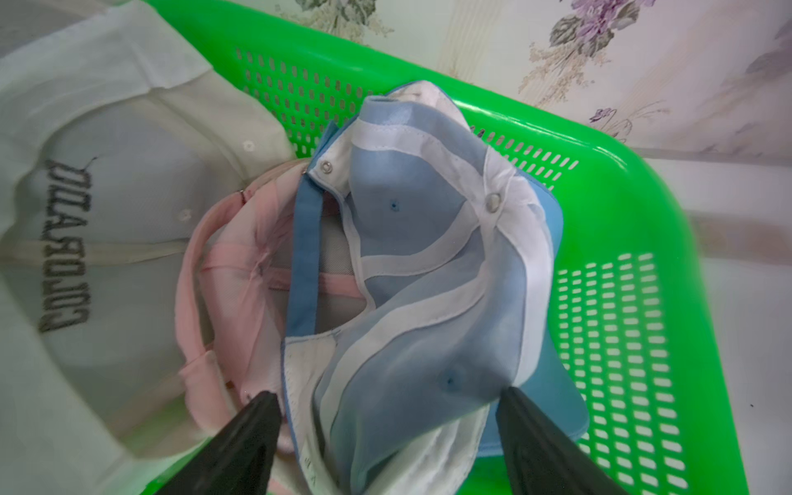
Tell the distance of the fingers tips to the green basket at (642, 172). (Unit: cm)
21.9 centimeters
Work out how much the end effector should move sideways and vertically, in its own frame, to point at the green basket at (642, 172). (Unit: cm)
17.3 centimeters to the right and 4.4 centimeters up
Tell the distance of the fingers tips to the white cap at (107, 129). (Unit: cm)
18.0 centimeters
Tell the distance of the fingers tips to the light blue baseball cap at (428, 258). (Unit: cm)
7.5 centimeters
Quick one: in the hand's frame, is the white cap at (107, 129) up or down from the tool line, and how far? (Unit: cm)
7.4 centimeters up
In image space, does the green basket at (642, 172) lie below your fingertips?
no
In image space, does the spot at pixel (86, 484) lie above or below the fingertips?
below
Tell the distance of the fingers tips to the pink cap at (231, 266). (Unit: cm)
11.1 centimeters
